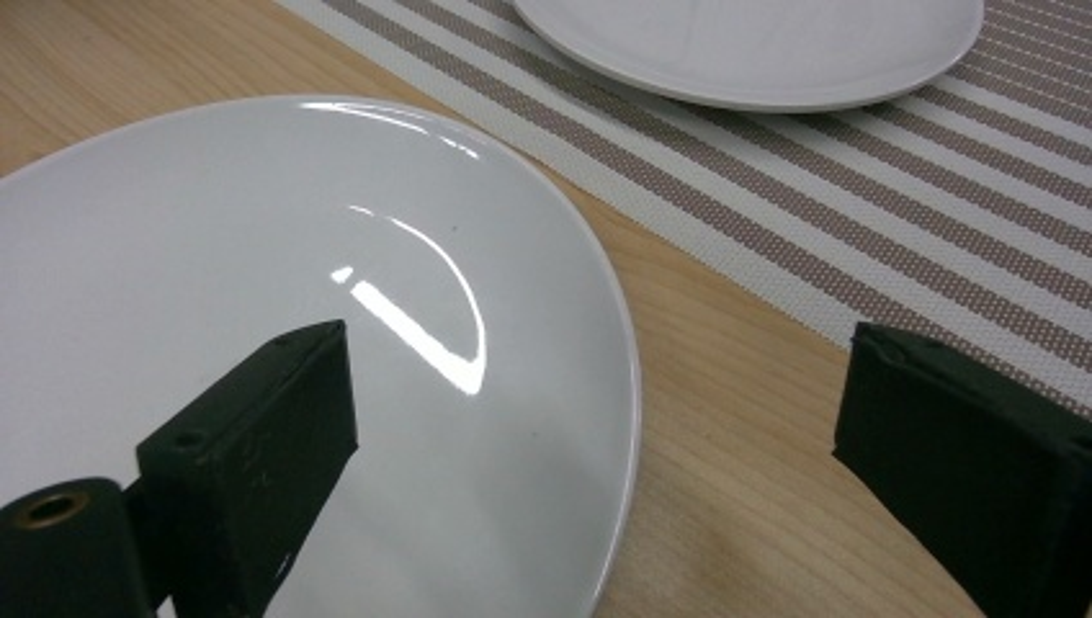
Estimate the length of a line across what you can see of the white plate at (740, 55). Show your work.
True size: about 14.1 cm
Opposite edges: (575, 56), (959, 56)
Size in pixels = 959 - 575 = 384 px
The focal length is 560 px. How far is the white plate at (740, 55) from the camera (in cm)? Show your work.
Distance = focal length * true size / size in pixels = 560 * 14.1 / 384 = 20.6 cm
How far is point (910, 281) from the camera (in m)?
0.172
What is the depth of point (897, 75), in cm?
20.1
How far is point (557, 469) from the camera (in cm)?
12.8
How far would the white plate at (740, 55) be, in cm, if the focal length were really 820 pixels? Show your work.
Distance = focal length * true size / size in pixels = 820 * 14.1 / 384 = 30.1 cm
